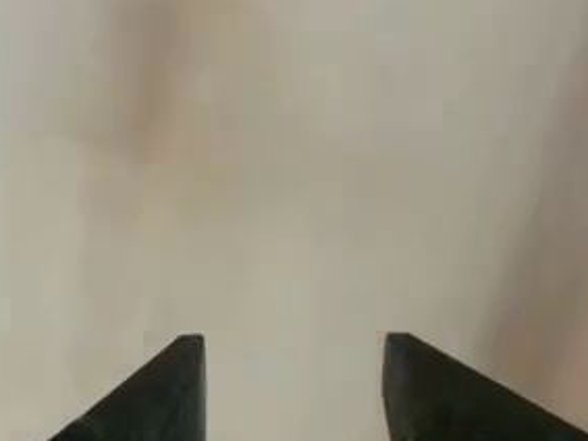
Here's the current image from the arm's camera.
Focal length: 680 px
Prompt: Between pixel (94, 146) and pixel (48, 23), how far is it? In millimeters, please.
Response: Between pixel (48, 23) and pixel (94, 146), the distance is 35 millimeters.

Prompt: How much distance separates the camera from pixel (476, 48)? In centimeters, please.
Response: In camera coordinates, pixel (476, 48) has a depth of 19.3 centimeters.

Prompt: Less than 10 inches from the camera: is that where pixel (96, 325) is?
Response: yes

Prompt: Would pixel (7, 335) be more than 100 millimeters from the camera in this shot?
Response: yes

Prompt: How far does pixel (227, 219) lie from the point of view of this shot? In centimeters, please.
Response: The camera sees pixel (227, 219) at a depth of 19.6 centimeters.

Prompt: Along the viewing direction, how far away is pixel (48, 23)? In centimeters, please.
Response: Pixel (48, 23) is at a depth of 17.6 centimeters.

